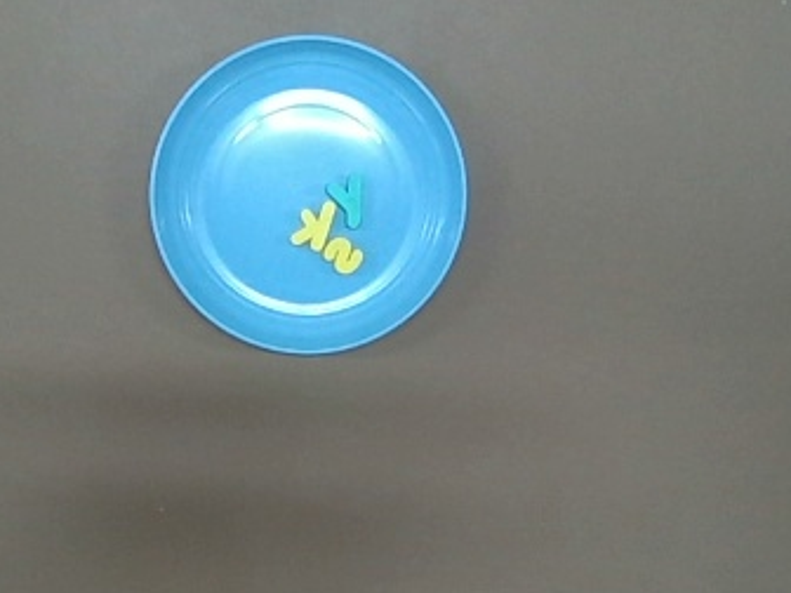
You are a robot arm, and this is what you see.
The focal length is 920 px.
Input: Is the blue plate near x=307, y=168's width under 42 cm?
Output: yep
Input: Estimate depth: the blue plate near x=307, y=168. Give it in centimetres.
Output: ~58 cm
